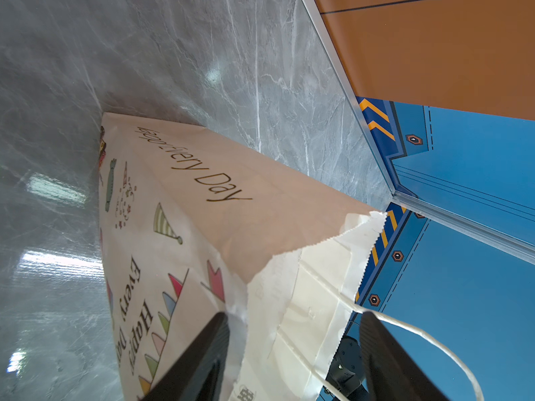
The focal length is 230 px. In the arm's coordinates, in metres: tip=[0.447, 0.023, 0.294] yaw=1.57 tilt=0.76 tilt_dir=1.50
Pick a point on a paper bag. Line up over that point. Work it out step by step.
Paper bag: pixel (177, 167)
Spot straight below the gripper: (136, 153)
Gap right in the picture: about -0.002 m
Gap up in the picture: about 0.034 m, after correcting for the viewing angle (in raw pixels, the point is below the landing spot)
Picture right, in the arm's axes = (cos(yaw), sin(yaw)) = (cos(1.57), sin(1.57)) = (0.001, 1.000)
Picture up, in the arm's axes = (-sin(yaw), cos(yaw)) = (-1.000, 0.001)
Move = gap right * picture right + gap up * picture up = -0.002 * (0.001, 1.000) + 0.034 * (-1.000, 0.001) = (-0.034, -0.002) m
New position = tip + move = (0.447, 0.023) + (-0.034, -0.002) = (0.413, 0.021) m
Length of the move = sqrt((-0.034)^2 + (-0.002)^2) = 0.034 m
Lined up before the move (within 0.02 m)? 0.034 >= 0.02, so no
